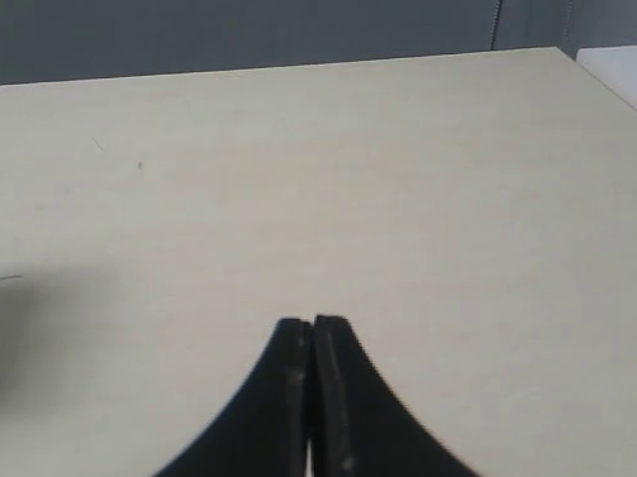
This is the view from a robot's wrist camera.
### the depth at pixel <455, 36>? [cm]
About 83.5 cm.

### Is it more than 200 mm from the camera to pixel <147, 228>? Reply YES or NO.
YES

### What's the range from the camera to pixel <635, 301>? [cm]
Close to 37.4 cm.

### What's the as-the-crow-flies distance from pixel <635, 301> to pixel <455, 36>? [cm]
Close to 55.7 cm.

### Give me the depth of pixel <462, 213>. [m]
Somewhere near 0.443 m.

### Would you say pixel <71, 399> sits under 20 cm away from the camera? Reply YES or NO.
NO

